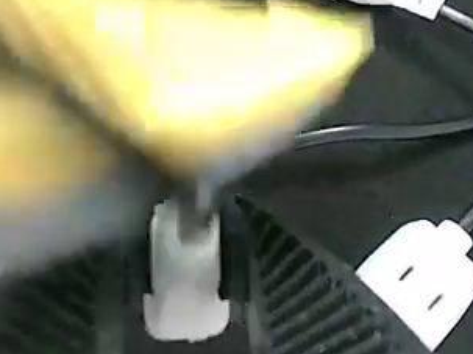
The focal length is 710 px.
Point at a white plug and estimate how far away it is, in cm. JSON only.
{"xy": [184, 289], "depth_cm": 12.3}
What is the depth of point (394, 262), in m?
0.21
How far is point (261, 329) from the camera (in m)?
0.10
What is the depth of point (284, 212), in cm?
23.4
